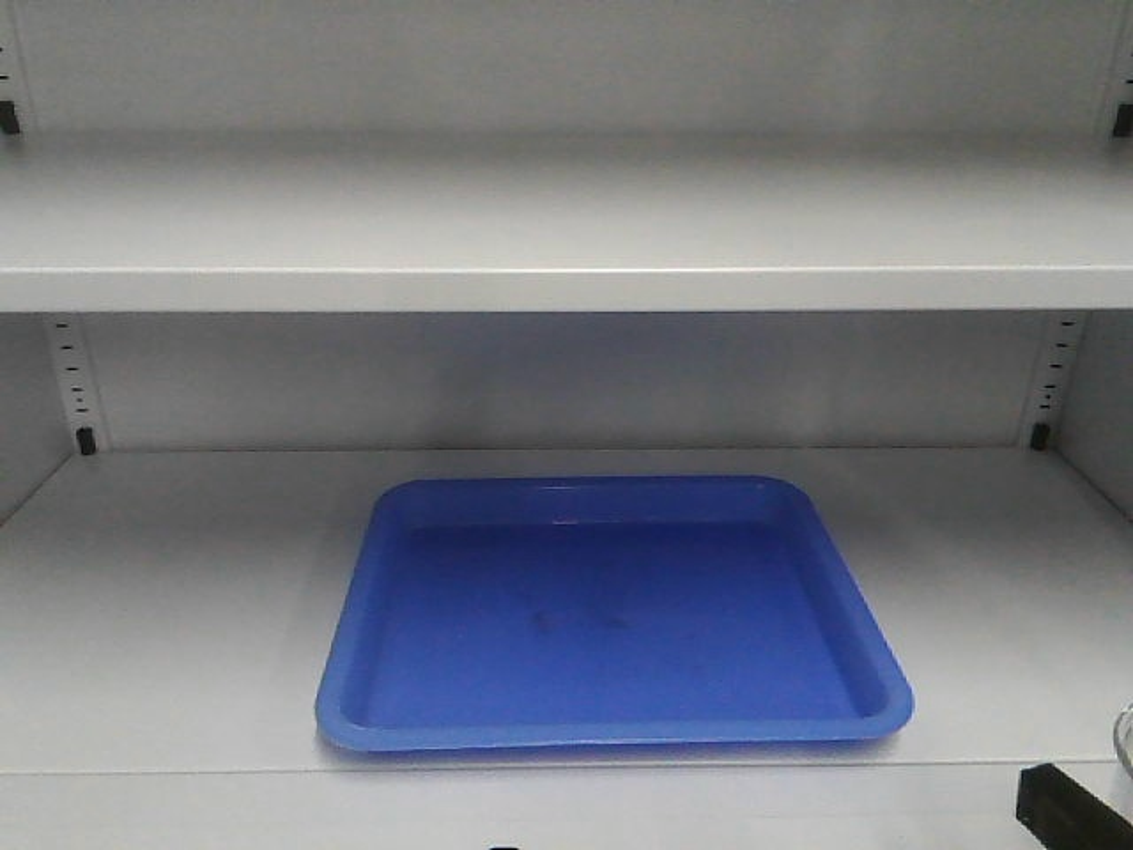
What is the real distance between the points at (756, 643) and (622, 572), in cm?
11.1
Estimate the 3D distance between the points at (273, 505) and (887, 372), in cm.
54.9
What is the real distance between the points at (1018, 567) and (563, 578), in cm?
33.7
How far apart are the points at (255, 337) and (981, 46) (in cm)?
63.9
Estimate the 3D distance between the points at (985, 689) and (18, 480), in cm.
70.8
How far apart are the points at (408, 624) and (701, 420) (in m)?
0.354
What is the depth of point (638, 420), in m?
0.809
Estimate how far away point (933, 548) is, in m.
0.667
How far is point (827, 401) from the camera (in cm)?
79.8
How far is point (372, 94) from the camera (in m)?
0.687
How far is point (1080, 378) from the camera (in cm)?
77.1
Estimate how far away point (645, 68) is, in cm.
67.8
